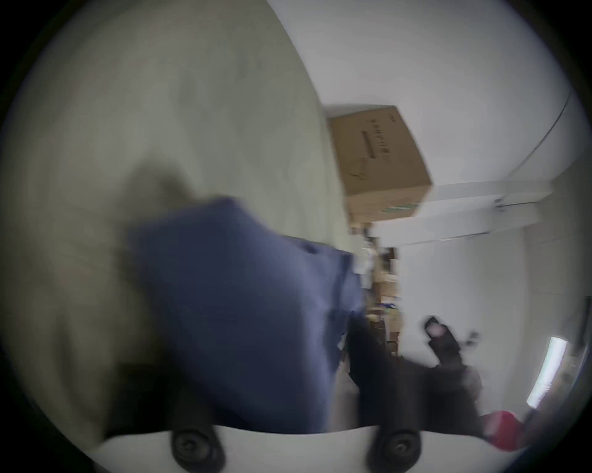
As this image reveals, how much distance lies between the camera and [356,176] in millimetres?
840

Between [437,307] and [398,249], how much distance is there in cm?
144.5

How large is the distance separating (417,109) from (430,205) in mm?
1959

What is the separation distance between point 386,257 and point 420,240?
76.4cm

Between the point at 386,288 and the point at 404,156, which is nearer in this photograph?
the point at 404,156

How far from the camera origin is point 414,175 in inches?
28.38

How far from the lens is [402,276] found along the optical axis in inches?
112.06

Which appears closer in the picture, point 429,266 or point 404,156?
point 404,156

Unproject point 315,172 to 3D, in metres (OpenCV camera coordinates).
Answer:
(0.034, -0.116, 0.296)

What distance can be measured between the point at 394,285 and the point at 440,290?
126.5 centimetres

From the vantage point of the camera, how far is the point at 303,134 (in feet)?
0.84

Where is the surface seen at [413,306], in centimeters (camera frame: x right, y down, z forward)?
(220.2, 130.5, 266.8)

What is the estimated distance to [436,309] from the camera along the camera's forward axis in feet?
8.10

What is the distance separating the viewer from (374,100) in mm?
811

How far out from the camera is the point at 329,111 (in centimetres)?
94.0

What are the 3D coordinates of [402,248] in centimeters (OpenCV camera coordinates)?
(202.0, 21.7, 293.0)

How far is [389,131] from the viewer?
80.9 centimetres

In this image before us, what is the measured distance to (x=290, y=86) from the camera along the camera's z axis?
0.751 ft

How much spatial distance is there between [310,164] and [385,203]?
0.83 metres

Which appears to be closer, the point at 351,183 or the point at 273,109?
the point at 273,109

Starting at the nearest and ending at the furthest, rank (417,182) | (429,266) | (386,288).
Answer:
(417,182) → (386,288) → (429,266)

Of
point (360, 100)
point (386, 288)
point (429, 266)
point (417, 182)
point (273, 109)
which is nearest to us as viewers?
point (273, 109)

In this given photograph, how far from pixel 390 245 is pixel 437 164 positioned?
1.86 m
